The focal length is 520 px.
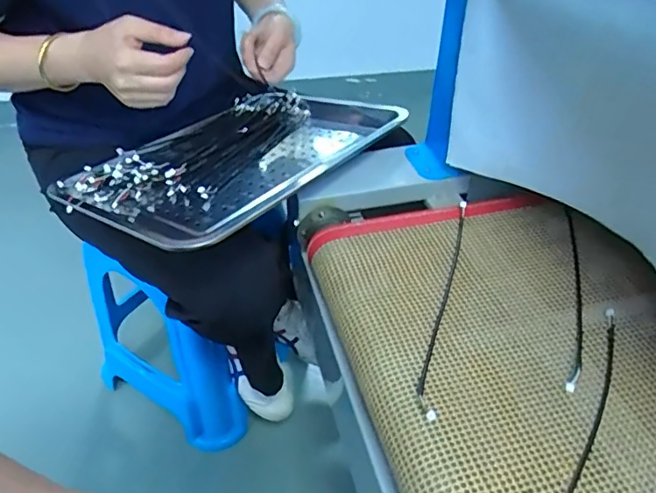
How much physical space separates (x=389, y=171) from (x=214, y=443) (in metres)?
0.662

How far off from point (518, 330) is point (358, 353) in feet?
0.471

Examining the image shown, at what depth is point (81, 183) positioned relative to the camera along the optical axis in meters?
0.640

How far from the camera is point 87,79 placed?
0.623m

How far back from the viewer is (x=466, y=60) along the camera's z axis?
22.82 inches

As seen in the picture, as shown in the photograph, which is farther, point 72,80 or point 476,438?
point 72,80

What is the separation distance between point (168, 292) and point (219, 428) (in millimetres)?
451

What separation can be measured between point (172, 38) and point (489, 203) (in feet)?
1.321

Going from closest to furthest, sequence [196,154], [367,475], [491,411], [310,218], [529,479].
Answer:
[529,479] → [491,411] → [310,218] → [196,154] → [367,475]

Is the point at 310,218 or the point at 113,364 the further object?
the point at 113,364

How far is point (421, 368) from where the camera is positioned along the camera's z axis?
0.436 metres

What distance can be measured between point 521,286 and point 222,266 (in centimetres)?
33.5

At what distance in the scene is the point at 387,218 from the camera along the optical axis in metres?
0.585

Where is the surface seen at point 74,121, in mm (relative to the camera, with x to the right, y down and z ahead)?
(-350, -172, 717)

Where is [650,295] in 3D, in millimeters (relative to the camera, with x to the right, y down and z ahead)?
(310, 47, 510)

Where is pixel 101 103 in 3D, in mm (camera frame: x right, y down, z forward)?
(-320, -201, 734)

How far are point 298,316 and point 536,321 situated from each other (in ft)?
1.823

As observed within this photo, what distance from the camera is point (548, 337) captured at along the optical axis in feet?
1.523

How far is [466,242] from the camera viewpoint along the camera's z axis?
1.800 ft

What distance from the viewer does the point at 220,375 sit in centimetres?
94.3

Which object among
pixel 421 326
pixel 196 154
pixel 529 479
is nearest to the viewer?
pixel 529 479

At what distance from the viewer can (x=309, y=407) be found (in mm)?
1059

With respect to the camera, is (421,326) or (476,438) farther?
(421,326)
